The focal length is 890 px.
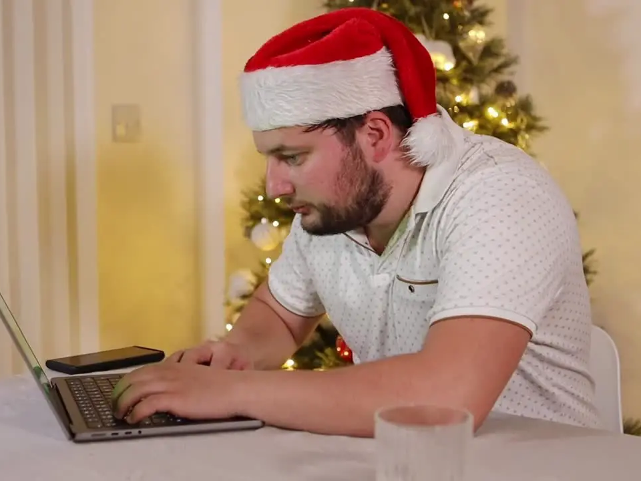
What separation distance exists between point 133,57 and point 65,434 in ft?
6.69

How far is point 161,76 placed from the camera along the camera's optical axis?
295cm

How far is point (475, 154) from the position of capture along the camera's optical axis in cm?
142

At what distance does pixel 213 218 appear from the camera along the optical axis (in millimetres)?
3049

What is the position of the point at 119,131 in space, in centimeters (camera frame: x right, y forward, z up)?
(-66, 289, 36)

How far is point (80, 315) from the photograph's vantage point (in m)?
2.78

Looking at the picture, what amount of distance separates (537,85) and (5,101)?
172cm

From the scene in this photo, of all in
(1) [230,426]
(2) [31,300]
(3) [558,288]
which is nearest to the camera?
(1) [230,426]

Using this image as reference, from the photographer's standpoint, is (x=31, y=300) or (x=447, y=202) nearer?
(x=447, y=202)

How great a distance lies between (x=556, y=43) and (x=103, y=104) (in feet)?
4.96

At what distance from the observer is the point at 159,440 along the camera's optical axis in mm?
1032

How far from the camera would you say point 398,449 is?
2.47 ft

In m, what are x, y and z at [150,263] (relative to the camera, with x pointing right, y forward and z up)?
(-0.58, 3.02, -0.08)

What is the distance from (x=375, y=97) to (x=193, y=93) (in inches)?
67.1

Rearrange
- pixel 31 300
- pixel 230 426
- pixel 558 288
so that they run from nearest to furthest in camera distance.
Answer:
pixel 230 426
pixel 558 288
pixel 31 300

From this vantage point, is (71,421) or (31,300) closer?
(71,421)

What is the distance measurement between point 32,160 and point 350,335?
1.38m

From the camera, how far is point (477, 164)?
4.54ft

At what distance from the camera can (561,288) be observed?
4.31 feet

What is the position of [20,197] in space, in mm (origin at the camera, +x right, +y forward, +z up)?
(-873, 2567, 125)

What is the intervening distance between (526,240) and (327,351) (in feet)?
4.80

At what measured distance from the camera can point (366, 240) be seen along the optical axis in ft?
5.10

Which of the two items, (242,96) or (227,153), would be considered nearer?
(242,96)
